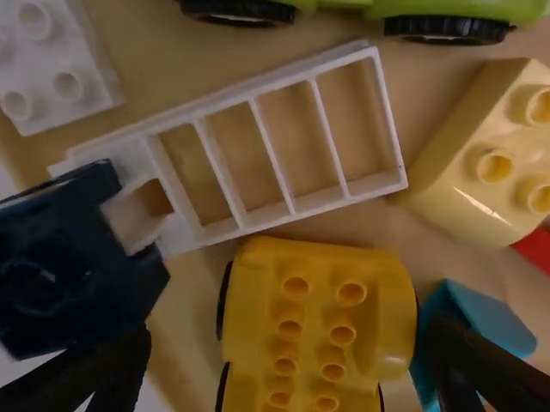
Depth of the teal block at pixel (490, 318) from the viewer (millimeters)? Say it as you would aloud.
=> One hundred ten millimetres
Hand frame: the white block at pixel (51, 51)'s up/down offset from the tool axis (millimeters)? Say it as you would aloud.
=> Up: seventy-one millimetres
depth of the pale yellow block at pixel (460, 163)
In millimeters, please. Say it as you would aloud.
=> Eighty-five millimetres
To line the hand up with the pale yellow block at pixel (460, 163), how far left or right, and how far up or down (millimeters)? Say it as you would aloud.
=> Right: forty-five millimetres, up: forty-six millimetres
